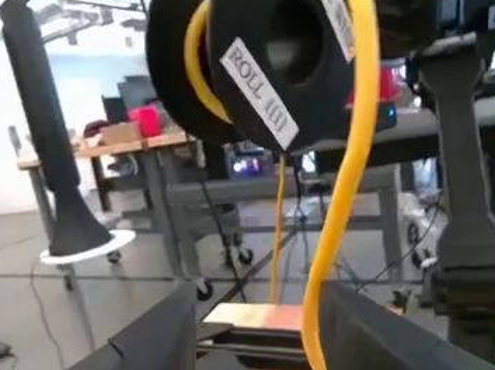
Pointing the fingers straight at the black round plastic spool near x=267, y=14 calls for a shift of 3 millimetres to the right and 68 millimetres up.
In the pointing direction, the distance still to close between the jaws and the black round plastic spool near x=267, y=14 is 46 millimetres.
